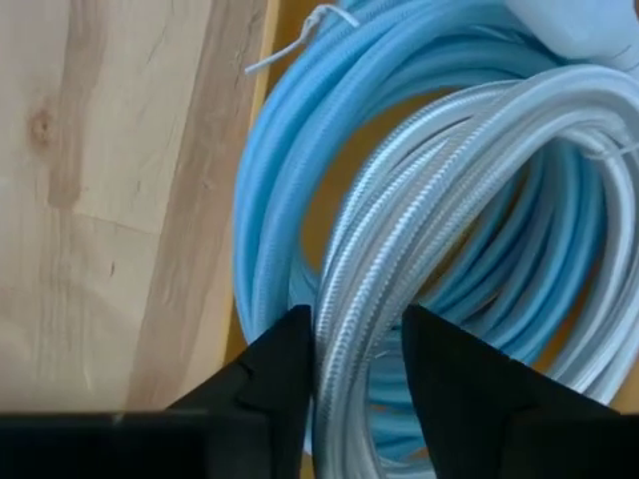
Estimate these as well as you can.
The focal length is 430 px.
**Question:** How far away is the yellow bowl at <272, 40> from the hand's fingertips (cm)? Answer in JSON.
**Answer:** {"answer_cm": 11.0}

